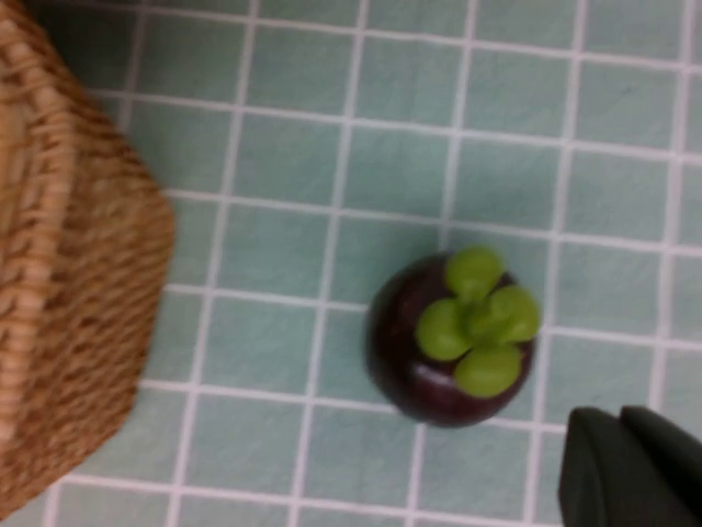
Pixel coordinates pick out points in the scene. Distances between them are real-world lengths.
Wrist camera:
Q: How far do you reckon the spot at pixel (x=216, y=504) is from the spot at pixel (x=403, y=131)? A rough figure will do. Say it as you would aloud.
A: one hundred seventy-nine millimetres
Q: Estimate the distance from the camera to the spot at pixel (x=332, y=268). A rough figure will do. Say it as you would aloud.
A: two hundred ninety millimetres
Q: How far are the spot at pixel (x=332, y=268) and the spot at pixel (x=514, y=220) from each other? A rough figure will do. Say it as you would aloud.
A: eighty-four millimetres
